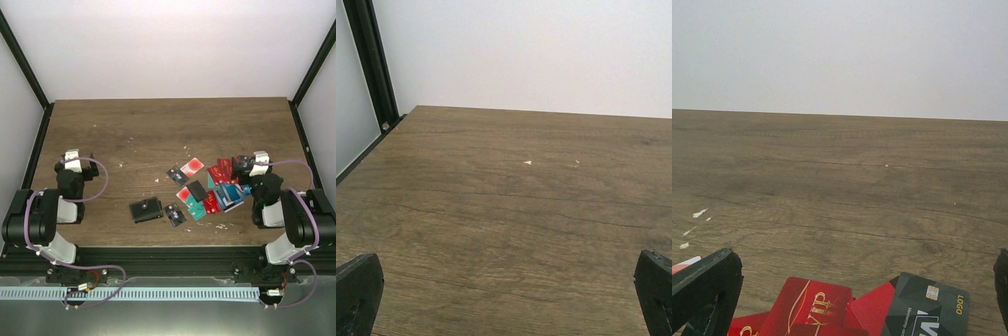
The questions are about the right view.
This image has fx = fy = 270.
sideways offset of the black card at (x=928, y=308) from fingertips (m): right 0.045
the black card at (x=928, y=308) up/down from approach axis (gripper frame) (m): down 0.106
